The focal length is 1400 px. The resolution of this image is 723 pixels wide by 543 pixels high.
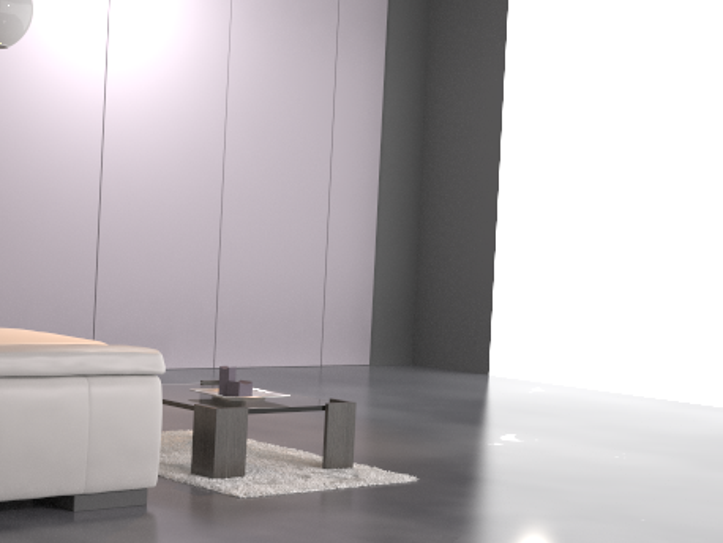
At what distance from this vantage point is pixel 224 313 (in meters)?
10.1

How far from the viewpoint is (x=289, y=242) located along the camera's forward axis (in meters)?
10.5

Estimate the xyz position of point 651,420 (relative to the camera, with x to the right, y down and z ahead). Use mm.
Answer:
(1685, 868, 8141)

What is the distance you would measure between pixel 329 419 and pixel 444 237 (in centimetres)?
563

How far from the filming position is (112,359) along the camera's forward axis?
15.1 feet

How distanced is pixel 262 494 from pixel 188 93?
207 inches

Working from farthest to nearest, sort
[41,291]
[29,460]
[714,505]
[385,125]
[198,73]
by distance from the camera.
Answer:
[385,125]
[198,73]
[41,291]
[714,505]
[29,460]

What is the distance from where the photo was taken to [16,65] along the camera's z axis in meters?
8.94

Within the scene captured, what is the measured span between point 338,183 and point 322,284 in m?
0.79

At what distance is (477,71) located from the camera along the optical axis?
429 inches

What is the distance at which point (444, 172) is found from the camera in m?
11.1

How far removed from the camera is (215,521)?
14.9ft

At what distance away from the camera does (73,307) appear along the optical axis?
9.28 metres

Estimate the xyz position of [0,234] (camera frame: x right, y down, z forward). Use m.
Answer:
(-2.30, -0.24, 8.92)

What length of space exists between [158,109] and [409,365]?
3035mm

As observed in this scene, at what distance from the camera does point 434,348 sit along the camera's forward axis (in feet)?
36.7

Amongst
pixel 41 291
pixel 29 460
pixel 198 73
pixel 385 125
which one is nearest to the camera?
pixel 29 460

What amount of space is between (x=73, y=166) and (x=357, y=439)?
3.51 meters

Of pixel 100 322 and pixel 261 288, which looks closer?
pixel 100 322

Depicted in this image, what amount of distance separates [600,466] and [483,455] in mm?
530

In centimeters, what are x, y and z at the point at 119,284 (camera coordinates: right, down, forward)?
(-165, 9, 951)

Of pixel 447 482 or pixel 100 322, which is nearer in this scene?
pixel 447 482
